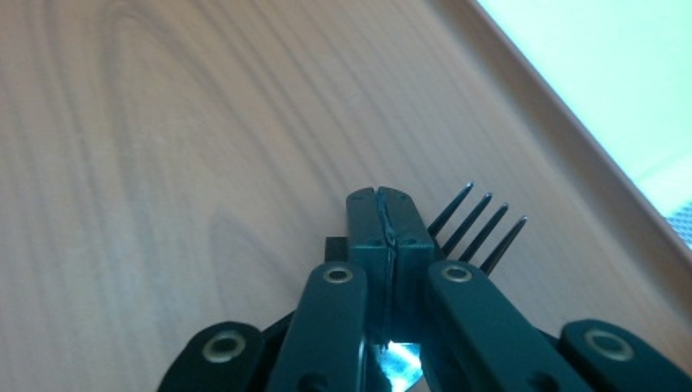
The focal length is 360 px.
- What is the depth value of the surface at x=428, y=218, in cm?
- around 11.8 cm
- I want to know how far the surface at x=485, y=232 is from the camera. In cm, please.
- around 11.7 cm
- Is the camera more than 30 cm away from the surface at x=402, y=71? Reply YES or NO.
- NO
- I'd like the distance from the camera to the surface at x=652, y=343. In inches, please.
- around 4.2 in
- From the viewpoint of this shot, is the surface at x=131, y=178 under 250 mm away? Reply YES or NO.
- YES
